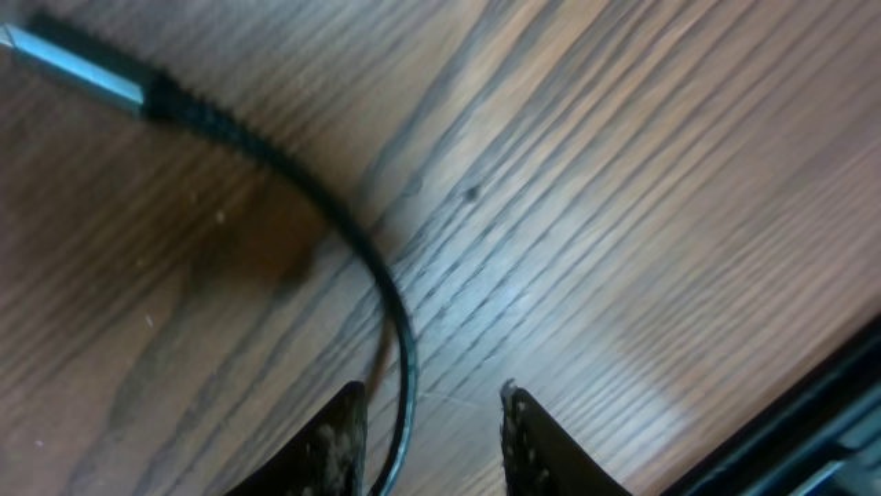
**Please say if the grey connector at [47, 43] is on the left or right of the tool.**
Left.

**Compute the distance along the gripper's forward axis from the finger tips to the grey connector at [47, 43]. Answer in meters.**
Approx. 0.024 m.

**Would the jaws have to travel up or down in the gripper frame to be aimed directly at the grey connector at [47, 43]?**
Up.

